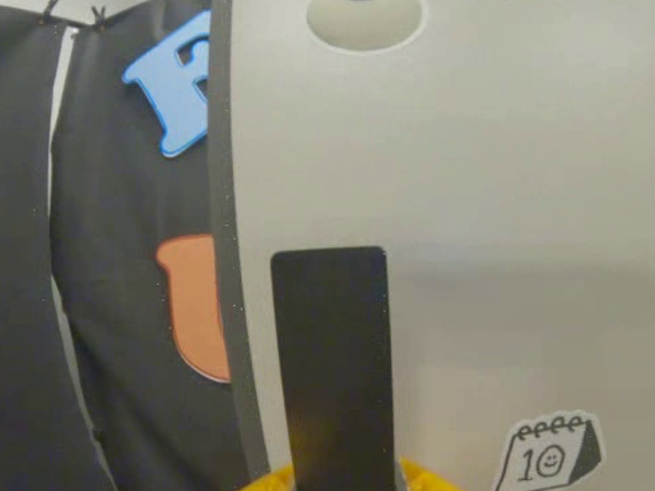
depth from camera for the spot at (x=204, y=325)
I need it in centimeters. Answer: 71.9 cm, roughly.
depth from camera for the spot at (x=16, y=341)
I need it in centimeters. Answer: 67.5 cm, roughly.
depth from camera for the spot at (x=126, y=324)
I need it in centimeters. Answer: 74.6 cm, roughly.
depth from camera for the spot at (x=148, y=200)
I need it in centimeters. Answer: 79.2 cm, roughly.
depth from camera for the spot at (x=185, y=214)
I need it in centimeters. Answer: 77.3 cm, roughly.
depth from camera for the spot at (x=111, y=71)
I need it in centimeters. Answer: 88.3 cm, roughly.
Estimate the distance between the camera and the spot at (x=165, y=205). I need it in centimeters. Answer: The spot at (x=165, y=205) sits about 78.4 cm away.
